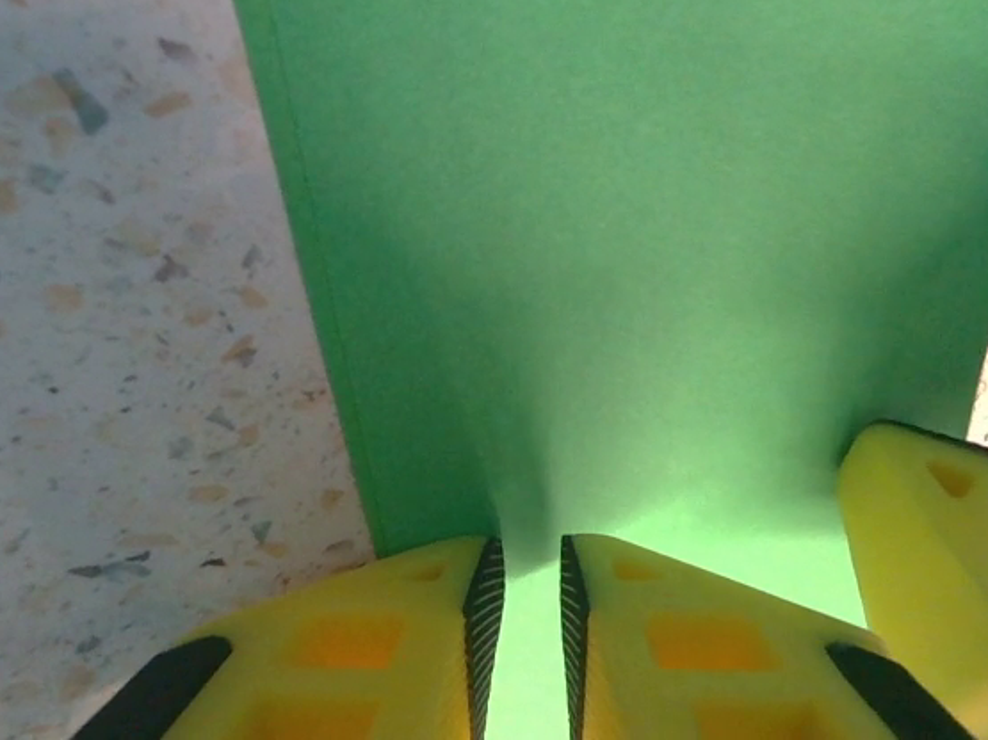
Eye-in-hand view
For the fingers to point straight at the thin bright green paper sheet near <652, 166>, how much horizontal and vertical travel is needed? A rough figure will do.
Right 1 centimetre, up 5 centimetres.
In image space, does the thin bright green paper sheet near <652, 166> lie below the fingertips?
No.
